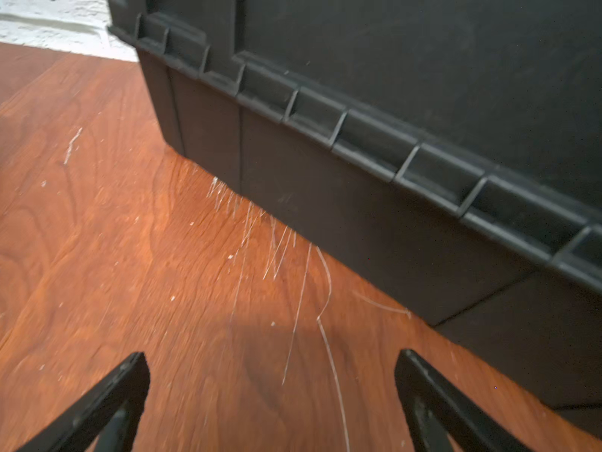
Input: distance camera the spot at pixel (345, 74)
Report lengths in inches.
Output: 4.2 inches
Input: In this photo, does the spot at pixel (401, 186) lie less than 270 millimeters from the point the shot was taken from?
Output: yes
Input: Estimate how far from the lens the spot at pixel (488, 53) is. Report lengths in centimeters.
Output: 8.0 centimeters
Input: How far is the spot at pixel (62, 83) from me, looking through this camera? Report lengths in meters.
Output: 0.276 meters
